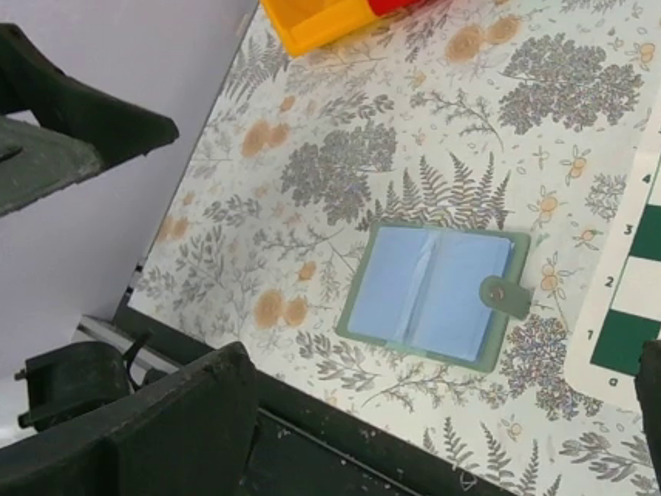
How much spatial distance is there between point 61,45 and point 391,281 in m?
0.54

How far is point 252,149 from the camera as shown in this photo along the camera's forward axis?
774 mm

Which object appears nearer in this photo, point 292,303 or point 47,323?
point 292,303

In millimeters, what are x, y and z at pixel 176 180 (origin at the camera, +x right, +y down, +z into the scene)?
(-186, -84, 885)

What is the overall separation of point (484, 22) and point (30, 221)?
0.58 m

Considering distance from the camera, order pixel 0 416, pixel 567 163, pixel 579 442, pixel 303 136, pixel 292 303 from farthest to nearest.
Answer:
pixel 303 136 > pixel 292 303 > pixel 0 416 > pixel 567 163 > pixel 579 442

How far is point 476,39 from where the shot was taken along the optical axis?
0.58 meters

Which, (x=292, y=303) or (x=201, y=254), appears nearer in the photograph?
(x=292, y=303)

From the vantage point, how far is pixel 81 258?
90.4 cm

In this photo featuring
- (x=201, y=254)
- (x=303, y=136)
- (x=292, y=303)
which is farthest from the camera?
(x=201, y=254)

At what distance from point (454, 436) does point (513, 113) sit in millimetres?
256

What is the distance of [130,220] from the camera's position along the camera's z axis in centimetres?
93.4

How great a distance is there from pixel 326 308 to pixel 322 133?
194 mm

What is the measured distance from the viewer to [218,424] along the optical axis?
0.13 meters

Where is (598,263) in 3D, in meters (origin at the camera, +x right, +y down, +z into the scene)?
(0.177, 0.010, 0.421)

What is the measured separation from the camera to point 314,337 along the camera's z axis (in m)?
0.59

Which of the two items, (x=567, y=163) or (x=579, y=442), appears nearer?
(x=579, y=442)

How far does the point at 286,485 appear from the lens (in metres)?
0.55

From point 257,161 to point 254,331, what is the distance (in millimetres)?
201

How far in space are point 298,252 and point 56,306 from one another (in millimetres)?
398

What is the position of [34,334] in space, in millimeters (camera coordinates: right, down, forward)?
(-355, 107, 886)

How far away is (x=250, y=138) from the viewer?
0.79m

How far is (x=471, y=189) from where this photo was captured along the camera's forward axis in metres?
0.53
